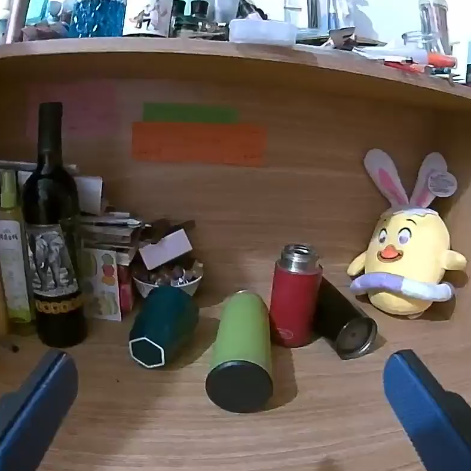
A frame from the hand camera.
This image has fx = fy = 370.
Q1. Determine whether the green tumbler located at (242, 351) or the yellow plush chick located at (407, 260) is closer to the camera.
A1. the green tumbler

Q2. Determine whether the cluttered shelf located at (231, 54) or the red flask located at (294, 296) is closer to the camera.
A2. the cluttered shelf

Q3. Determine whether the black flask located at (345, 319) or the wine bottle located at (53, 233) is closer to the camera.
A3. the wine bottle

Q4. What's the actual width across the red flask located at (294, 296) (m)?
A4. 0.058 m

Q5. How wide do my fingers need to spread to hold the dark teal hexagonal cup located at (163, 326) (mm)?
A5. 68 mm

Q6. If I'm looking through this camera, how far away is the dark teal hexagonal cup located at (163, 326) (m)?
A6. 0.399 m

